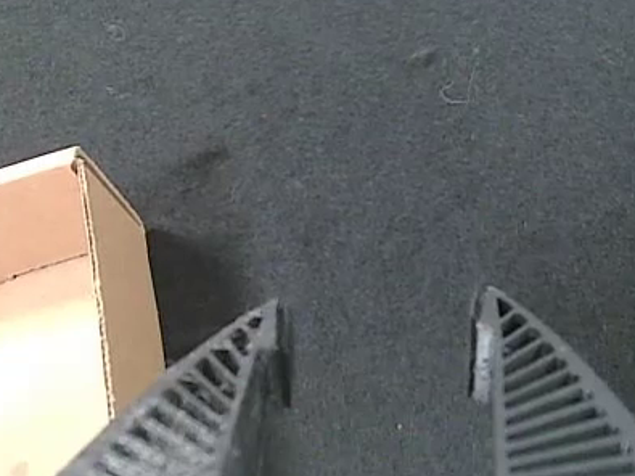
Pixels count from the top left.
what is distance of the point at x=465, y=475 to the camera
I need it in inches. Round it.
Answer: 8 inches
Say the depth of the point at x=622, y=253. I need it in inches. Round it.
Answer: 9 inches
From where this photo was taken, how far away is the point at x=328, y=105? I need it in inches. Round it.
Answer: 11 inches
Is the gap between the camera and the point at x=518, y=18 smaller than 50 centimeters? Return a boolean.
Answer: True
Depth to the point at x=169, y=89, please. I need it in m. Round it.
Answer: 0.29 meters
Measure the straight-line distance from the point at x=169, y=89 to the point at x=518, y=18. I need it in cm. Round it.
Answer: 14 centimeters
